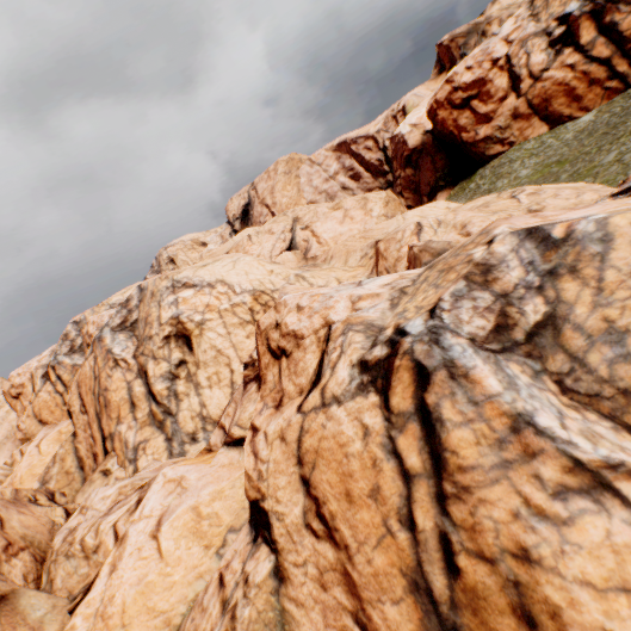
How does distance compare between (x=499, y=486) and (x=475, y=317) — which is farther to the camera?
(x=475, y=317)

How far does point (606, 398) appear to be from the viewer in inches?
241

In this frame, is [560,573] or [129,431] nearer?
[560,573]

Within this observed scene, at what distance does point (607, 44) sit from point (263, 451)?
44992 mm

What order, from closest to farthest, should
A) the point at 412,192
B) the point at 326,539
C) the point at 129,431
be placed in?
1. the point at 326,539
2. the point at 129,431
3. the point at 412,192

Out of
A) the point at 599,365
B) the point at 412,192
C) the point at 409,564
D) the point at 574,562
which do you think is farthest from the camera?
the point at 412,192

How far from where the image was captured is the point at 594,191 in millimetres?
20558

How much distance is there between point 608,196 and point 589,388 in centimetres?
1019

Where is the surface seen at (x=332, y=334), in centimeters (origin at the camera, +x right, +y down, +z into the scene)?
(40, 47, 987)

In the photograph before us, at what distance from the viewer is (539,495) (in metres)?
5.55

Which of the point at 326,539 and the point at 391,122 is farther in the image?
the point at 391,122

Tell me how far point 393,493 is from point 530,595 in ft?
7.56

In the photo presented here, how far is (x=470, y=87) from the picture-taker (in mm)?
41901

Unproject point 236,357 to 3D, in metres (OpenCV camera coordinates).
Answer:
(-5.14, 2.64, 24.56)

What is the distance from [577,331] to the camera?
6572mm

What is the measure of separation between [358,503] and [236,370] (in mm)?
17546

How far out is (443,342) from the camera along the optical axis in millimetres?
6964

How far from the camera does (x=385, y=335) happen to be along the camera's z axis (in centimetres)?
840

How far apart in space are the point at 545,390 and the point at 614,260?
2.39 meters

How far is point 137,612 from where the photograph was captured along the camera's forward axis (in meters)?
11.1

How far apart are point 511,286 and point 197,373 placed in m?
21.0

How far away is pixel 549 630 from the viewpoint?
5.31 m

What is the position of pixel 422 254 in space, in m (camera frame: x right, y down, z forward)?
(5.24, -3.05, 19.02)
